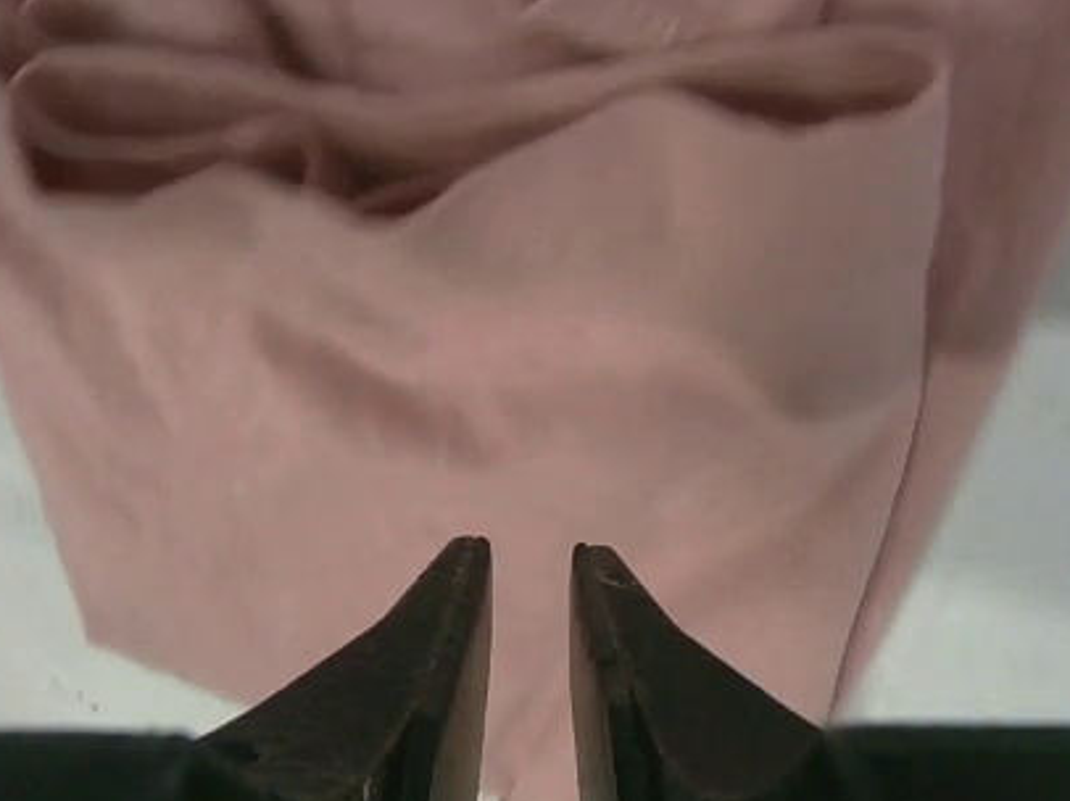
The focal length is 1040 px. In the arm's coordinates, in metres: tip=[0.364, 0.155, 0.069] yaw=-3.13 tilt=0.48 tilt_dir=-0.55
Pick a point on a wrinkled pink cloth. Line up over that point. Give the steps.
Wrinkled pink cloth: pixel (504, 333)
Where the gripper would land: (644, 390)
Offset right in the picture ≈ -0.027 m
Offset up in the picture ≈ 0.005 m
Picture right, in the arm's axes = (cos(yaw), sin(yaw)) = (cos(-3.13), sin(-3.13)) = (-1.000, -0.012)
Picture up, in the arm's axes = (-sin(yaw), cos(yaw)) = (0.012, -1.000)
Move = offset right × picture right + offset up × picture up = -0.027 × (-1.000, -0.012) + 0.005 × (0.012, -1.000) = (0.027, -0.005) m
New position = tip + move = (0.364, 0.155) + (0.027, -0.005) = (0.391, 0.150) m
Distance to move = √(0.027² + (-0.005)²) = 0.027 m
Already lined up (within 0.02 m)? 0.027 ≥ 0.02, so no
